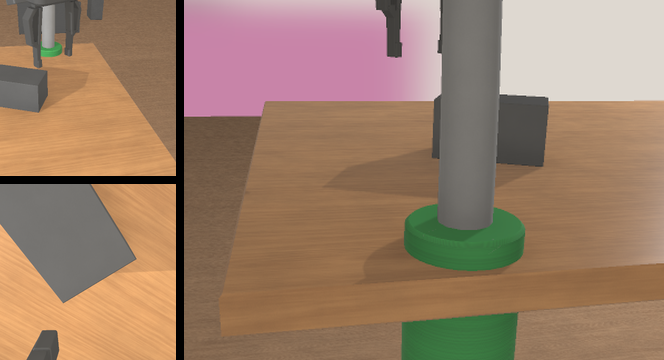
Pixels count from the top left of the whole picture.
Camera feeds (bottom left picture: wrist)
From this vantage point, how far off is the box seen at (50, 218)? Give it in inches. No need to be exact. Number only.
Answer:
6
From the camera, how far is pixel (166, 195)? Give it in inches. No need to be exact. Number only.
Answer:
8
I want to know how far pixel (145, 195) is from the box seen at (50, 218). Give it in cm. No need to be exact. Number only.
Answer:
11
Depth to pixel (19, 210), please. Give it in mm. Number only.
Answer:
146
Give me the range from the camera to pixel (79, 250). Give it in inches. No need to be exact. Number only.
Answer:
6
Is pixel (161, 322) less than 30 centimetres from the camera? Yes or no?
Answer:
yes
